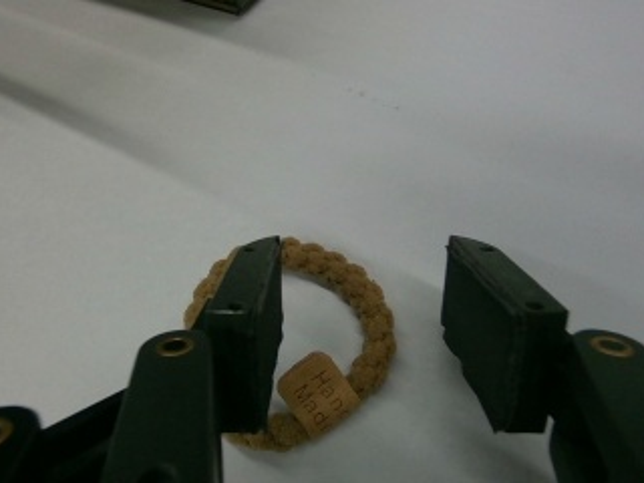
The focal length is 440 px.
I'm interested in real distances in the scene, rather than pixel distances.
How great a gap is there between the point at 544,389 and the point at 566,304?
5.1cm

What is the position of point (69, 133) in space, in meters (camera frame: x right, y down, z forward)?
(-0.101, -0.043, 0.173)

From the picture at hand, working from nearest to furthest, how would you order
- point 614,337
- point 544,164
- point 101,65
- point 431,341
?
point 614,337, point 431,341, point 544,164, point 101,65

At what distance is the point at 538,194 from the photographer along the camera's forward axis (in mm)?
131

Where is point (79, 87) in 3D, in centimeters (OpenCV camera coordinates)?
(-10.4, -6.6, 18.7)

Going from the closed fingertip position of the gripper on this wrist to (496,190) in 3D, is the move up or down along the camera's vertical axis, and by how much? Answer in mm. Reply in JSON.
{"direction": "up", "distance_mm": 24}

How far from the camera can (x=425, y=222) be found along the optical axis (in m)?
0.13

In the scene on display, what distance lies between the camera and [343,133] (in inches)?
6.04

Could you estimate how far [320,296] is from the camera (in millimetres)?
123

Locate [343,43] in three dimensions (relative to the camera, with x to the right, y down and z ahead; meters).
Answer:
(0.009, -0.081, 0.178)

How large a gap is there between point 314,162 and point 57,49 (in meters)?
0.15

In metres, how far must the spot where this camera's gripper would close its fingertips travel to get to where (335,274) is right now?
0.01

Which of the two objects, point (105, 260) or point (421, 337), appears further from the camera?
point (105, 260)

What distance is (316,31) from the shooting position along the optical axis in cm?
18.5

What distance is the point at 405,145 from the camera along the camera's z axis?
0.15m

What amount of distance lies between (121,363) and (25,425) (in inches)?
2.78

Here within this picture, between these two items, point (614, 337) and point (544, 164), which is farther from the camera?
point (544, 164)

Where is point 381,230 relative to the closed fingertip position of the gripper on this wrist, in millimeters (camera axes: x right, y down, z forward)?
(8, -12, 20)

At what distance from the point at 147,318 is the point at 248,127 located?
3.01 inches

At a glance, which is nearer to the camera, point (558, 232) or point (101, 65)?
point (558, 232)

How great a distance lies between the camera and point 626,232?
121 mm

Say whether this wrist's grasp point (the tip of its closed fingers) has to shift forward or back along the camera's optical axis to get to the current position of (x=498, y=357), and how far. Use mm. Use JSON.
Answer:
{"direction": "back", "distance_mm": 39}

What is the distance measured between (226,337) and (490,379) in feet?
0.15

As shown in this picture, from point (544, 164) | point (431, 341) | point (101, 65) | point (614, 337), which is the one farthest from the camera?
point (101, 65)

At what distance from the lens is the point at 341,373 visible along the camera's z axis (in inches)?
4.03

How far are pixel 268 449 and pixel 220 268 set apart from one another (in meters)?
0.04

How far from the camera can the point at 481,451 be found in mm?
99
